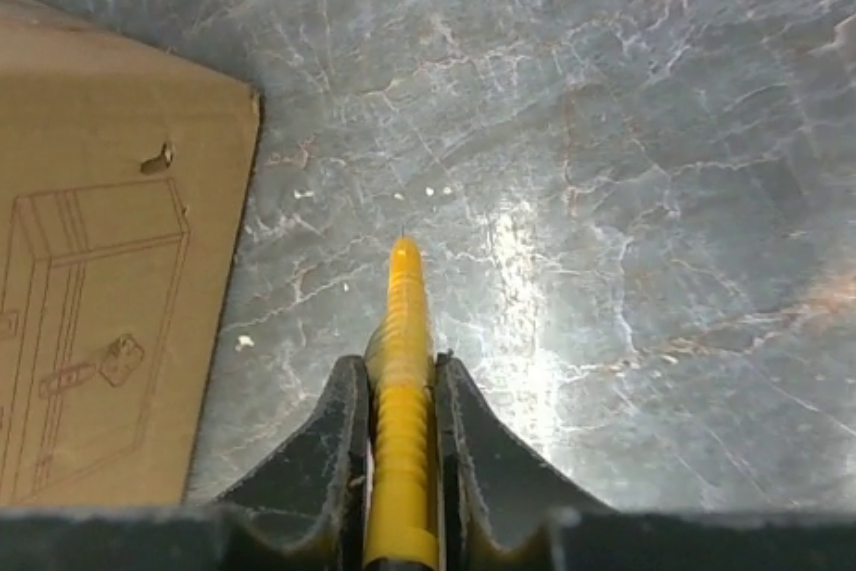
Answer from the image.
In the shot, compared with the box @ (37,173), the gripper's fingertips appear lower.
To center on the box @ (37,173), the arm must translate left.
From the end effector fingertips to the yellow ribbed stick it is 2.2 centimeters.
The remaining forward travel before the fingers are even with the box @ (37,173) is 7.8 centimeters.
